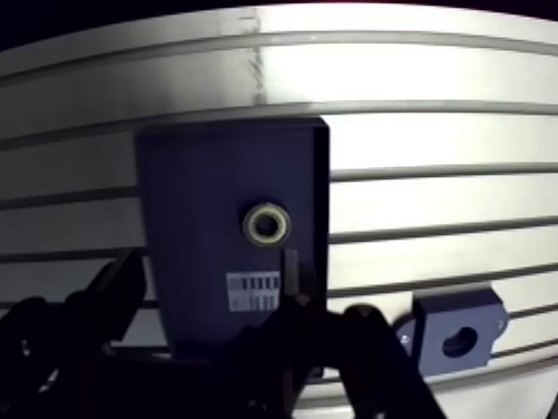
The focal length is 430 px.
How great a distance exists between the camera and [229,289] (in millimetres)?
329

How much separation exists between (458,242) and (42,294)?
0.364 meters

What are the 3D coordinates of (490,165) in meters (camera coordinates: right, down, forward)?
(0.169, -0.036, 0.311)

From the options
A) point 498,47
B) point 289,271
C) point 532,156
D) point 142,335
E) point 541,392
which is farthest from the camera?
point 541,392

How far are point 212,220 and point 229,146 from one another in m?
0.056

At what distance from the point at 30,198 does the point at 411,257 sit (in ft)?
1.035

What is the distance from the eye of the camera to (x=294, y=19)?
0.869 feet

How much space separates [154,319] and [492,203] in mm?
300

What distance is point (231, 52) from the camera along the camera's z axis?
0.272 metres

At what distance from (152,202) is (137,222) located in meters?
0.026

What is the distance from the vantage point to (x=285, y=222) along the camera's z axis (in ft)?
0.988

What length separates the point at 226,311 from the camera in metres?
0.337

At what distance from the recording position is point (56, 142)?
0.288 m

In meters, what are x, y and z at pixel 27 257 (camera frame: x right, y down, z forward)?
(-0.221, 0.041, 0.326)

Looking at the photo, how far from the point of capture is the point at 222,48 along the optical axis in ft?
0.900

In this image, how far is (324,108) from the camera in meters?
0.292

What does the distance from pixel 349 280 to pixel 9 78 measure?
31.6 centimetres

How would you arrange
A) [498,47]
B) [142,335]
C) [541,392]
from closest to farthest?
[498,47] → [142,335] → [541,392]

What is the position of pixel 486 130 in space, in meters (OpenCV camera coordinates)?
(0.158, -0.061, 0.296)

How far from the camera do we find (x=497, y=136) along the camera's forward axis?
29.8cm

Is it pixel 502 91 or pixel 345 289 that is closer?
pixel 502 91

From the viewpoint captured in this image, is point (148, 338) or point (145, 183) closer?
point (145, 183)

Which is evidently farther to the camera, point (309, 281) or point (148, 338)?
point (148, 338)
